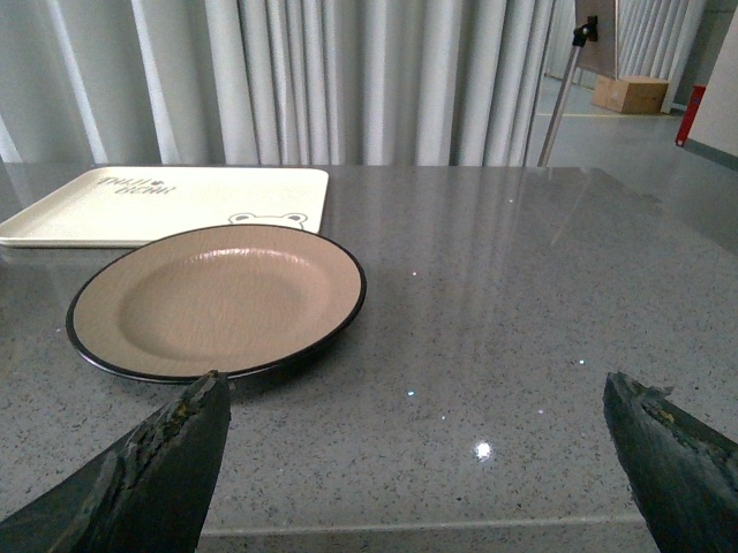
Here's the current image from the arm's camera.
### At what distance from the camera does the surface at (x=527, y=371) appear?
roughly 0.354 m

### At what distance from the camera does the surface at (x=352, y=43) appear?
roughly 0.739 m

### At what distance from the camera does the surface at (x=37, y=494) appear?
roughly 0.258 m

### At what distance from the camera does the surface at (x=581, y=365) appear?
roughly 0.360 m

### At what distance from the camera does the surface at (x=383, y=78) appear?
roughly 0.746 m

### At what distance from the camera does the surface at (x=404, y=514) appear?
roughly 0.252 m

